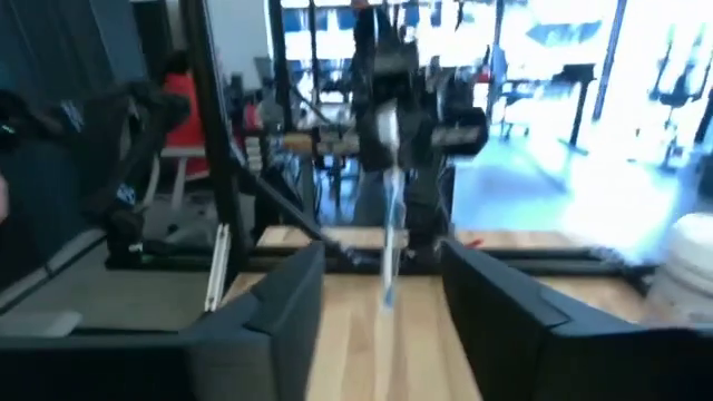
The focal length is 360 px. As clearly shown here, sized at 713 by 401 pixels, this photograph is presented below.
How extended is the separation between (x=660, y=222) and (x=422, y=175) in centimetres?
275.1

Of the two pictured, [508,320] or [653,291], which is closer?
[508,320]

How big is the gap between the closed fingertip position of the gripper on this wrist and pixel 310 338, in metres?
0.034

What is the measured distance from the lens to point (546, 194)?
2.946 meters

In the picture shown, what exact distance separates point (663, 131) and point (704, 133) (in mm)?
325

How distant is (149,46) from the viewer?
3.275 metres

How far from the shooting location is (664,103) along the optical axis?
3766mm

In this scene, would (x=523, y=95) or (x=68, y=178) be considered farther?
(x=523, y=95)

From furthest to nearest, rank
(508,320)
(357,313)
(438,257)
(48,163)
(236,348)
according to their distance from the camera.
1. (48,163)
2. (438,257)
3. (357,313)
4. (508,320)
5. (236,348)

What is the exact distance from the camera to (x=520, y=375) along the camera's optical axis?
0.221ft

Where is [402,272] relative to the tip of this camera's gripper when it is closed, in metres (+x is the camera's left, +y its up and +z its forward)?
(-0.079, -0.122, 0.572)

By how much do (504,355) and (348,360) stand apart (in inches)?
18.90

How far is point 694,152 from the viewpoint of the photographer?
11.341ft

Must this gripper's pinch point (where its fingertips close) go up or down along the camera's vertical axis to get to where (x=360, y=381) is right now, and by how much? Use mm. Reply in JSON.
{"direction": "down", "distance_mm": 224}

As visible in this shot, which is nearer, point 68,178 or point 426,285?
point 426,285

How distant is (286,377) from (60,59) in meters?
2.967

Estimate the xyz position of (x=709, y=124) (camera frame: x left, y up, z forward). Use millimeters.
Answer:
(-3408, 701, 3455)

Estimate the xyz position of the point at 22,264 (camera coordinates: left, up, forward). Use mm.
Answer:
(1894, -385, 2049)

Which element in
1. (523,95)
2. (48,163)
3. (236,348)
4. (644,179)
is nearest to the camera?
(236,348)

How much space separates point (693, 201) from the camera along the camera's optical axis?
2.739 m

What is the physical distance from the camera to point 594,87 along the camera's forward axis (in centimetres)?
408.9

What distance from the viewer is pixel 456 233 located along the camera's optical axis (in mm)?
726

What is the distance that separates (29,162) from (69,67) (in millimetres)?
681

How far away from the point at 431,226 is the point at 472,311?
1.958 ft

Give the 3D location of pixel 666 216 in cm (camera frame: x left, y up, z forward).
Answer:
(-222.0, -13.8, 255.0)

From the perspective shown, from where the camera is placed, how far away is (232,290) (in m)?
0.655

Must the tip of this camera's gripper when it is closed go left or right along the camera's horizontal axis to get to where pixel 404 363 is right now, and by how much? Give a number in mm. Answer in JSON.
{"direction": "right", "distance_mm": 59}
